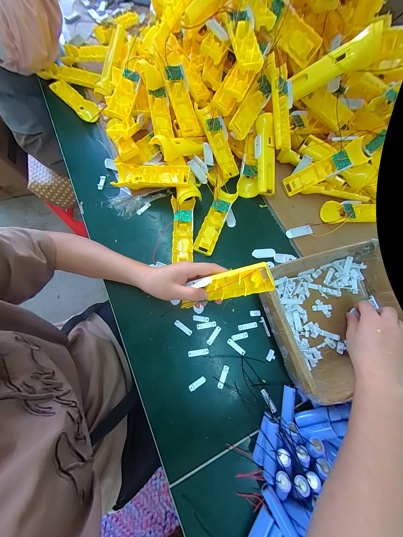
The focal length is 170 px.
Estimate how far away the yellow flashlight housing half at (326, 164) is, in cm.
37.5
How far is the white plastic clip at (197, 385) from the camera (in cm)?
29.4
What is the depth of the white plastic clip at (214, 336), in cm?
31.9
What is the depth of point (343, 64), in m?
0.301
